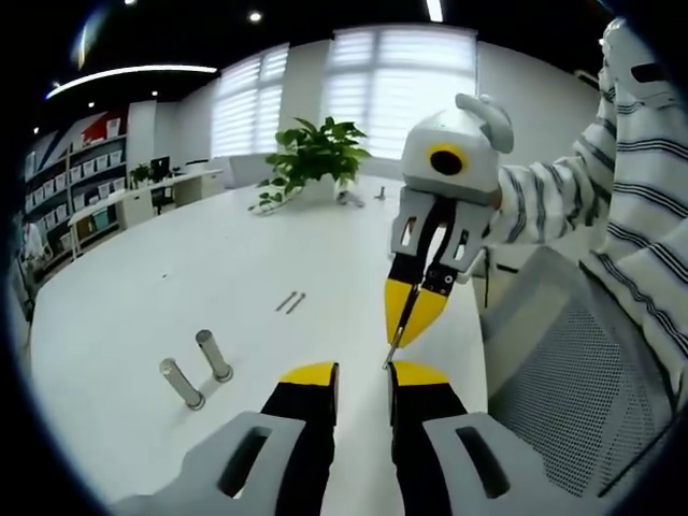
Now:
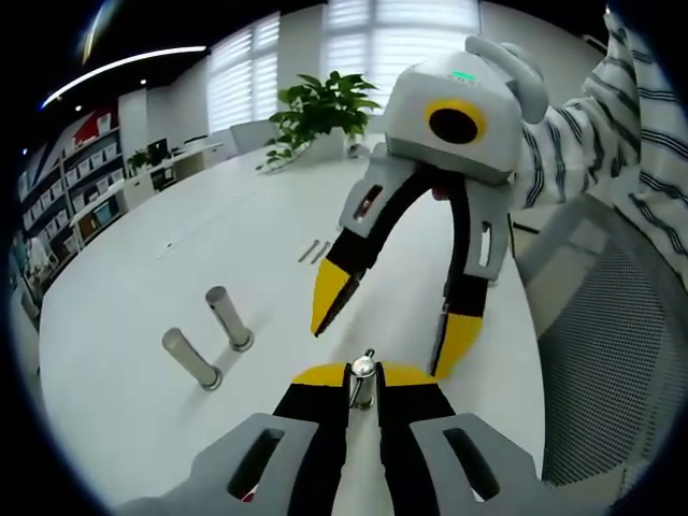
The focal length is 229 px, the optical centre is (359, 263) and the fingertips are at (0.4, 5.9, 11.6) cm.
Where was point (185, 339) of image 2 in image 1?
[177, 367]
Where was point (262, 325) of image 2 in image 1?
[241, 362]
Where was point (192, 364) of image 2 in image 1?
[182, 388]
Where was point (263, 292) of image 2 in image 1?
[244, 335]
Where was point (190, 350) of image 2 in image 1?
[181, 376]
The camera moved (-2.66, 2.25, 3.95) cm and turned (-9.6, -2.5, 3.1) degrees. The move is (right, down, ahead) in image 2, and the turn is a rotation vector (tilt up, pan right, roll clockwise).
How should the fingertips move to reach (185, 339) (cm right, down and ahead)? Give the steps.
In image 1: (177, 367)
Lens distortion: too large to triangulate
Depth by eye ≈ 12.4 cm
Right of the camera ≈ -12.7 cm
Down from the camera ≈ 5.5 cm
From the fingertips = (right, down, depth) − fingertips = (-12.7, 5.5, 12.4) − (0.4, 5.9, 11.6) = (-13.1, -0.4, 0.8) cm
Is that point where the fingertips would close? no
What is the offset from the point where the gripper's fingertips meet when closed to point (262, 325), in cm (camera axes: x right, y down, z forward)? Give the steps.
In image 1: (241, 362)
Lens distortion: too large to triangulate
Depth by eye ≈ 20.9 cm
Right of the camera ≈ -9.7 cm
Down from the camera ≈ 6.2 cm
From the fingertips = (right, down, depth) − fingertips = (-9.7, 6.2, 20.9) − (0.4, 5.9, 11.6) = (-10.1, 0.3, 9.3) cm
Is that point where the fingertips would close? no
